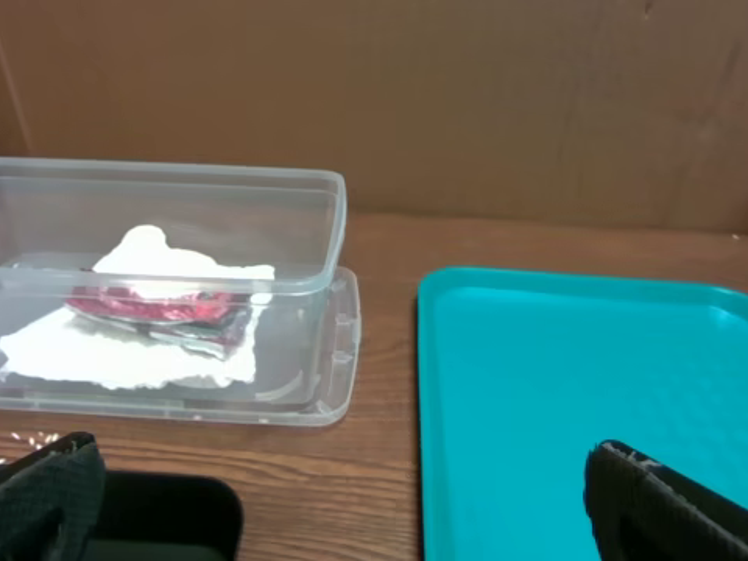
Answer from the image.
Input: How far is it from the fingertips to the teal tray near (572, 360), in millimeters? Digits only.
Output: 334
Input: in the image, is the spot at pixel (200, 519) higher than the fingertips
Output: no
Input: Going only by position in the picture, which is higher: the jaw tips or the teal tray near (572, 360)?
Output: the teal tray near (572, 360)
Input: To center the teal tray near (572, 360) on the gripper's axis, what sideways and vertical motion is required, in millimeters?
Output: 169 to the right, 148 down
